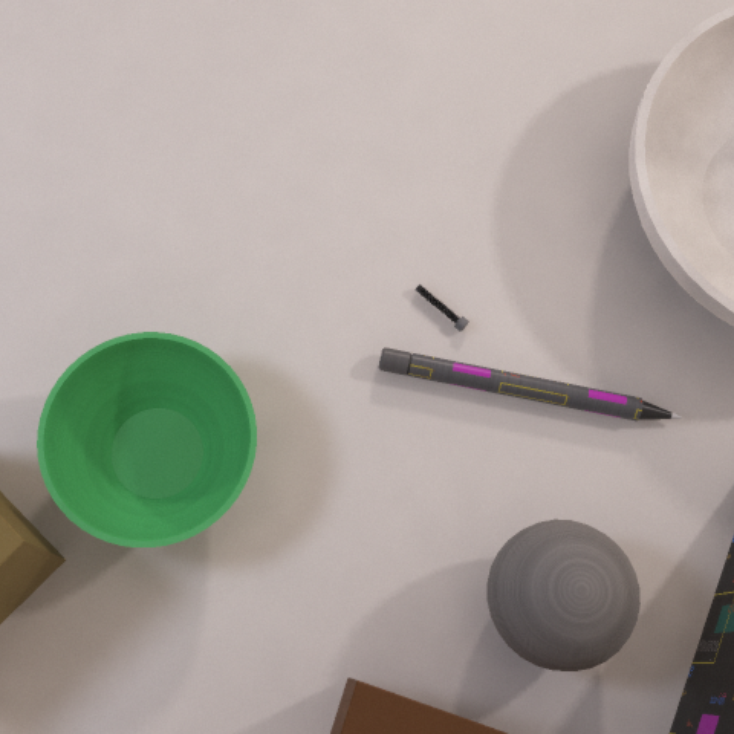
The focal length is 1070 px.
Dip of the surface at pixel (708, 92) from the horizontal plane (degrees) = 30
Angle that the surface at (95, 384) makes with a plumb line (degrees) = 32
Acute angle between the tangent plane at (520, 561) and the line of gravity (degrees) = 38
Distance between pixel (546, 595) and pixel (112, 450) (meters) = 0.189
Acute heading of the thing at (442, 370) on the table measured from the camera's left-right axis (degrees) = 11
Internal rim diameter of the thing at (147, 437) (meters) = 0.082
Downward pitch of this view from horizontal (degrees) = 74
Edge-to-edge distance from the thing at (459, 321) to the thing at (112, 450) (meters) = 0.098
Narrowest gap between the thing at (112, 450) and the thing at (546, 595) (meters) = 0.102
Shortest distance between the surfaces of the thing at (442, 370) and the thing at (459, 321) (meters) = 0.015
